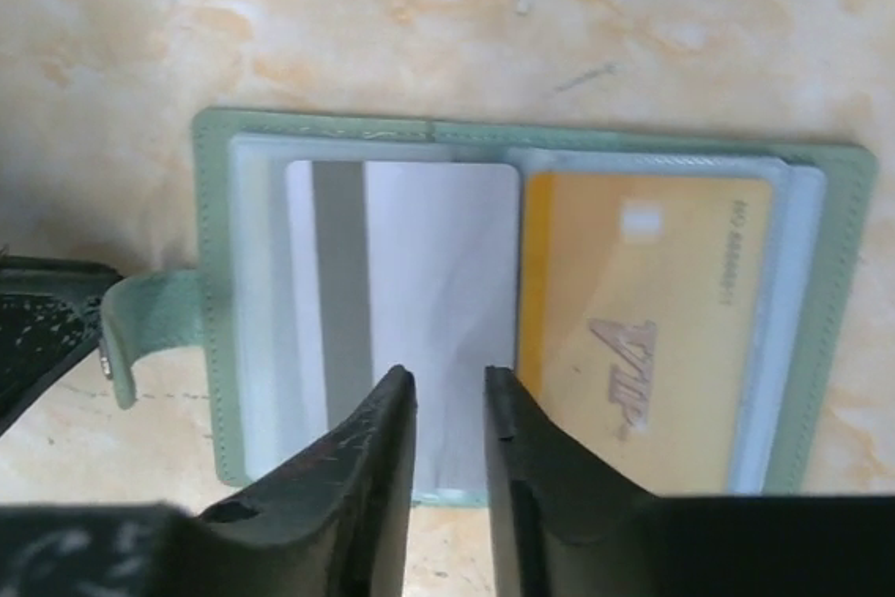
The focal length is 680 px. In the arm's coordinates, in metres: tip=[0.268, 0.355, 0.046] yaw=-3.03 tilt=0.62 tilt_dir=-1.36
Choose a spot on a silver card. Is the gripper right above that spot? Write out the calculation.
Silver card: at (432, 279)
Where the gripper would land: (460, 338)
Offset right in the image ≈ -0.007 m
Offset up in the image ≈ 0.016 m
Image right, in the arm's axes = (cos(yaw), sin(yaw)) = (cos(-3.03), sin(-3.03)) = (-0.994, -0.111)
Image up, in the arm's axes = (-sin(yaw), cos(yaw)) = (0.111, -0.994)
Move = offset right × image right + offset up × image up = -0.007 × (-0.994, -0.111) + 0.016 × (0.111, -0.994) = (0.009, -0.015) m
Goal = tip + move = (0.268, 0.355) + (0.009, -0.015) = (0.277, 0.340) m
Length of the move = √(0.009² + (-0.015)²) = 0.017 m
Lined up (within 0.02 m)? 0.017 < 0.02, so yes
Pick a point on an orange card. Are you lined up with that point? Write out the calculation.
Orange card: at (637, 328)
Where the gripper would land: (460, 338)
Offset right in the image ≈ 0.045 m
Offset up in the image ≈ 0.003 m
Image right, in the arm's axes = (cos(yaw), sin(yaw)) = (cos(-3.03), sin(-3.03)) = (-0.994, -0.111)
Image up, in the arm's axes = (-sin(yaw), cos(yaw)) = (0.111, -0.994)
Move = offset right × image right + offset up × image up = 0.045 × (-0.994, -0.111) + 0.003 × (0.111, -0.994) = (-0.044, -0.008) m
Goal = tip + move = (0.268, 0.355) + (-0.044, -0.008) = (0.224, 0.347) m
Length of the move = √((-0.044)² + (-0.008)²) = 0.045 m
Lined up (within 0.02 m)? 0.045 ≥ 0.02, so no
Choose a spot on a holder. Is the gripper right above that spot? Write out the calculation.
Holder: at (215, 293)
Where the gripper would land: (460, 338)
Offset right in the image ≈ -0.065 m
Offset up in the image ≈ 0.010 m
Image right, in the arm's axes = (cos(yaw), sin(yaw)) = (cos(-3.03), sin(-3.03)) = (-0.994, -0.111)
Image up, in the arm's axes = (-sin(yaw), cos(yaw)) = (0.111, -0.994)
Move = offset right × image right + offset up × image up = -0.065 × (-0.994, -0.111) + 0.010 × (0.111, -0.994) = (0.066, -0.003) m
Goal = tip + move = (0.268, 0.355) + (0.066, -0.003) = (0.334, 0.352) m
Length of the move = √(0.066² + (-0.003)²) = 0.066 m
Lined up (within 0.02 m)? 0.066 ≥ 0.02, so no
